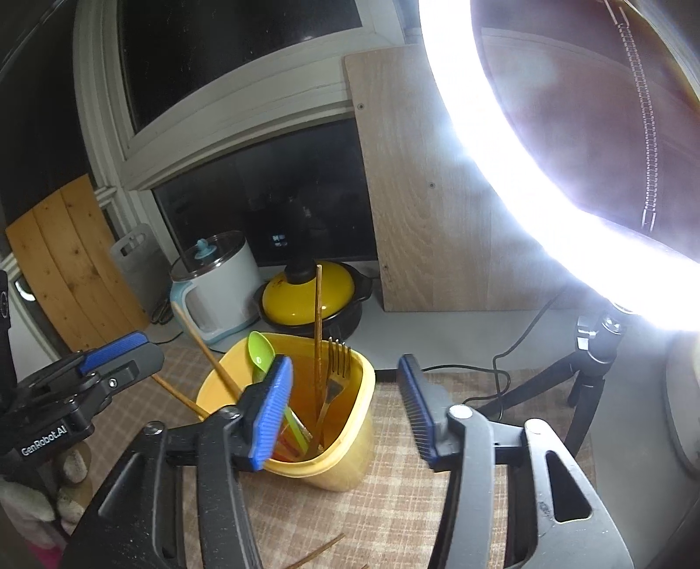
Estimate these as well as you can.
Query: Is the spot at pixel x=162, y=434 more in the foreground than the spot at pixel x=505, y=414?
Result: Yes.
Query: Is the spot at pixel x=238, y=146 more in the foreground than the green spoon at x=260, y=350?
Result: No.
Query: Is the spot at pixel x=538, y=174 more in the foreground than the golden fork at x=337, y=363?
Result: Yes.
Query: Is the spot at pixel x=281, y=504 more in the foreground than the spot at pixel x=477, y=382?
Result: Yes.
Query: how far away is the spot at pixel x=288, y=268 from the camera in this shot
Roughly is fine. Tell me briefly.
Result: The camera is 16in from the spot at pixel x=288, y=268.
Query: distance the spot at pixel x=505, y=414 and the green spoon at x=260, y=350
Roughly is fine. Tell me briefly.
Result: It's about 11in.
